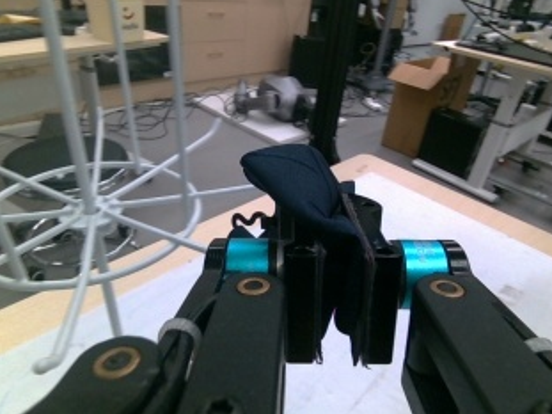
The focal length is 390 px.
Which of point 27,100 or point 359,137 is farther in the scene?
point 359,137

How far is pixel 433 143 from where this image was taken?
85.87 inches

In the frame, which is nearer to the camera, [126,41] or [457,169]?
[126,41]

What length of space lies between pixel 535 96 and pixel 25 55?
2940 millimetres

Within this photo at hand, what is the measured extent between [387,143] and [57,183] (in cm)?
195.7

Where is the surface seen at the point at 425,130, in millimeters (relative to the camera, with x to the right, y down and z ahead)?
(866, -442, 2202)

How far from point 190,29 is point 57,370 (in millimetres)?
2770

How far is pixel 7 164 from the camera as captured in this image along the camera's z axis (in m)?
1.035

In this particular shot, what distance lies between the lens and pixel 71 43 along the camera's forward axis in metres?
1.305

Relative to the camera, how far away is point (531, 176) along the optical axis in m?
2.280

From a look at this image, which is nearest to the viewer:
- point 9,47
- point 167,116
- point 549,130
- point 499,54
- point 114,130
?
point 9,47

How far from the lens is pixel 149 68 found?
2.707 meters

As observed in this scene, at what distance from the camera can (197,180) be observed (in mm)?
1926

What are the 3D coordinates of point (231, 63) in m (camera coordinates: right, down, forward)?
(-0.346, -1.133, 3.050)

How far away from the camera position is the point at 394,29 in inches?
141.11

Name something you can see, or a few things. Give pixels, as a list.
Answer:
- dark bow tie (309, 196)

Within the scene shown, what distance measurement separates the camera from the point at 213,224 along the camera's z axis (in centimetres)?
55.2

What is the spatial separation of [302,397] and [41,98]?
179.5 cm
